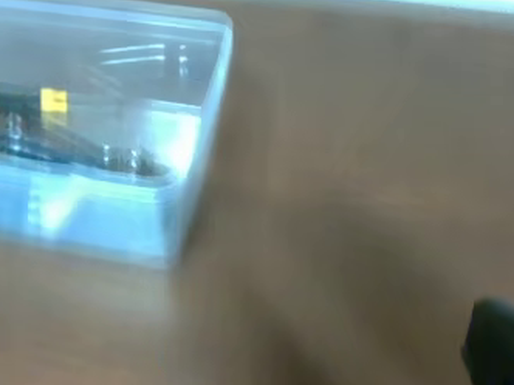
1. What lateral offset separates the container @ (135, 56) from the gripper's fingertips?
The horizontal offset in the image from the tool tip to the container @ (135, 56) is 7.6 centimeters to the left.
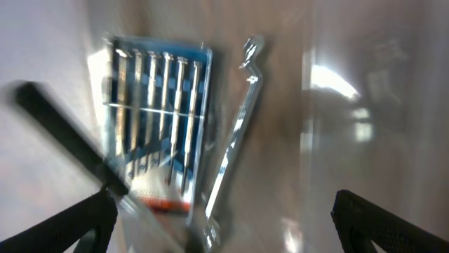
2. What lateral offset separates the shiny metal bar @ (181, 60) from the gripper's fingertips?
The horizontal offset in the image from the tool tip to the shiny metal bar @ (181, 60) is 3.2 centimeters to the left.
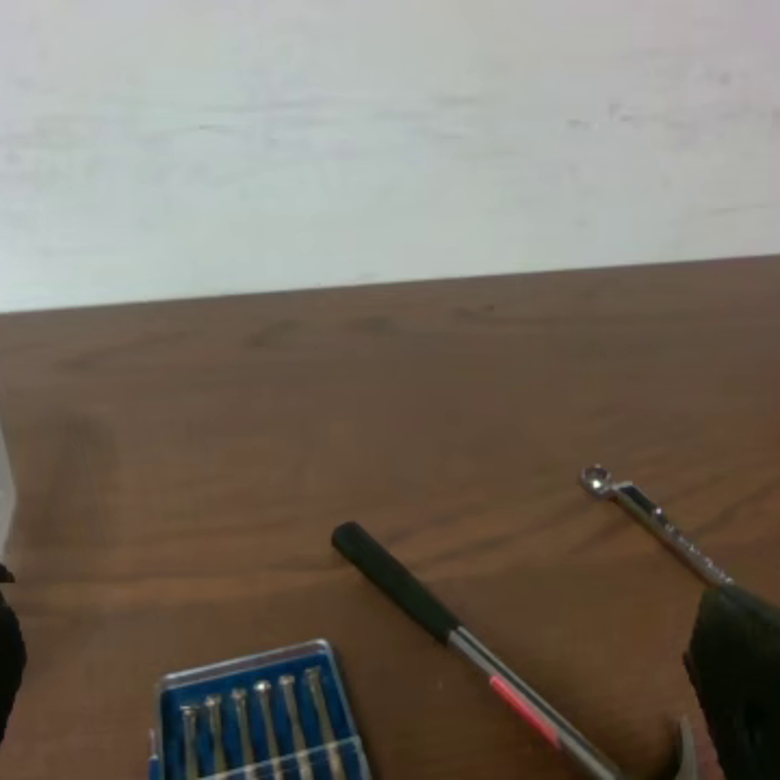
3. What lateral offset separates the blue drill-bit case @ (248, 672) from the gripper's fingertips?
The horizontal offset in the image from the tool tip to the blue drill-bit case @ (248, 672) is 4.2 centimeters to the left.
